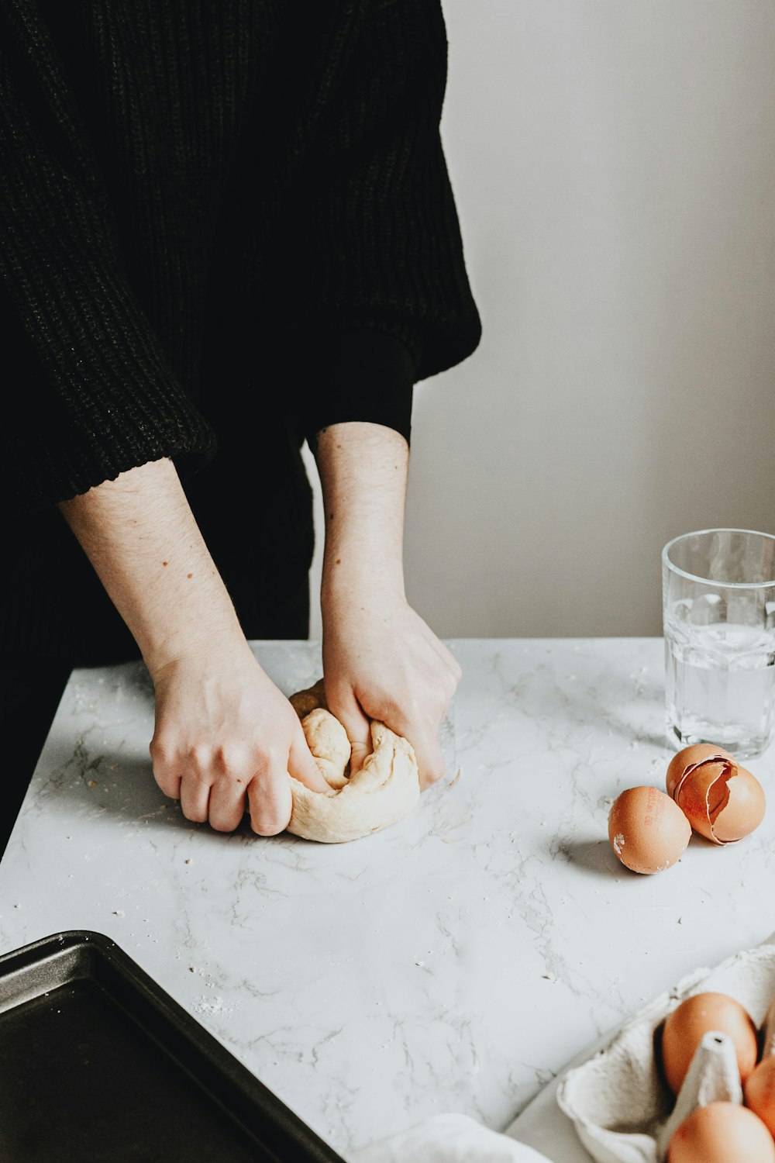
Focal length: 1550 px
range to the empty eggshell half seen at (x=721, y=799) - 32.9 inches.
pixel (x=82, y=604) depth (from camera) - 39.8 inches.
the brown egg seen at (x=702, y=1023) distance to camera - 27.0 inches.
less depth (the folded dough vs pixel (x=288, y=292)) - The folded dough.
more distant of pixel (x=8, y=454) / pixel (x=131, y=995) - Pixel (x=8, y=454).
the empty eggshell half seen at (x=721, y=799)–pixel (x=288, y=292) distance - 17.6 inches.
